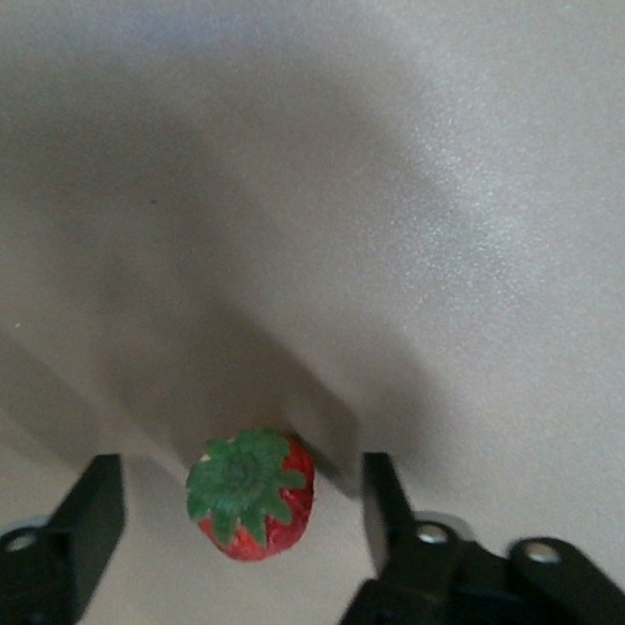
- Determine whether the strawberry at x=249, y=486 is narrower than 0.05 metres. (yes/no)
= yes
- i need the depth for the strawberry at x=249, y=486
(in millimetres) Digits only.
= 133
